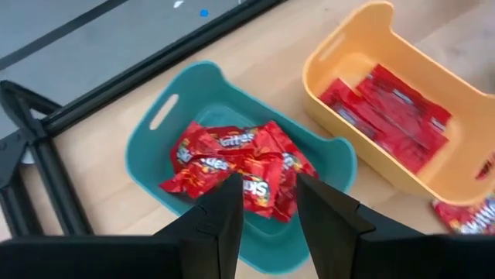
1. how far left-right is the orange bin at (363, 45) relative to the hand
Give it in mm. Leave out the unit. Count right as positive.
136
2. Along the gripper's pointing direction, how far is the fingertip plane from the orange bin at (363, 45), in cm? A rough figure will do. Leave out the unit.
25
